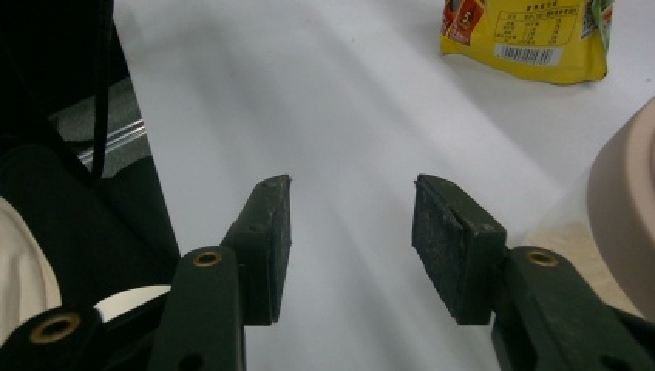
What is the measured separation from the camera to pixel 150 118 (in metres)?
0.25

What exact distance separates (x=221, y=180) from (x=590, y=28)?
0.22m

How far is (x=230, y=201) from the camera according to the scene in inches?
7.74

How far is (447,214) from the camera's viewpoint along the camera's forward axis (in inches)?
3.20

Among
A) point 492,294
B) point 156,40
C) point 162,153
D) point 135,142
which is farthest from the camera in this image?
point 135,142

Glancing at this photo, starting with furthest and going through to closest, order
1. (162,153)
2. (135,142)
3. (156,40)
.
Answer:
(135,142) > (156,40) > (162,153)

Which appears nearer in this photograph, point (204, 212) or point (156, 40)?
point (204, 212)

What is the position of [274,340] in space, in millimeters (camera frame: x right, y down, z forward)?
(-24, 72, 154)

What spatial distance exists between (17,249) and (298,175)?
162 millimetres

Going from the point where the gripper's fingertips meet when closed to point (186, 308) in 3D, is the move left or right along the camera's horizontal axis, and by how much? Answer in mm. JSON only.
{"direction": "left", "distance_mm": 32}

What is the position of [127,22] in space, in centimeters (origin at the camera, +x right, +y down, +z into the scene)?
(-18.9, -15.4, 31.6)

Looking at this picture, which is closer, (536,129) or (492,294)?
(492,294)

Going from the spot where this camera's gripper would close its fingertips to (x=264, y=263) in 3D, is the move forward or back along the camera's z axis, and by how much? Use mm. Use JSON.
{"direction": "back", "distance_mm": 39}

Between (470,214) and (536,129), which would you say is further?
(536,129)

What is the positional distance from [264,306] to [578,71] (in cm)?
21.4

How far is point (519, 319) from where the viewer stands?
62 mm

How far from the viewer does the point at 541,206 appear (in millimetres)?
163

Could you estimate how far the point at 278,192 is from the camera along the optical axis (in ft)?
0.31

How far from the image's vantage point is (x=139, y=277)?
0.647ft

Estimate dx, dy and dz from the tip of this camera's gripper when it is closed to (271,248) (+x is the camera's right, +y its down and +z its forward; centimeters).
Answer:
(-2.1, 0.8, -3.6)

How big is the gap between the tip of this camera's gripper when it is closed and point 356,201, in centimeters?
7.0

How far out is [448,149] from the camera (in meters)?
0.19

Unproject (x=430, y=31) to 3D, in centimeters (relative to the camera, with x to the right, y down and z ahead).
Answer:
(7.4, -11.0, 24.0)

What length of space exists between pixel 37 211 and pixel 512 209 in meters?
0.28

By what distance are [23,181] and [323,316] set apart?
0.23 metres

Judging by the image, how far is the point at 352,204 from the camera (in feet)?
0.60

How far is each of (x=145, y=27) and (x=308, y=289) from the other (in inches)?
11.41
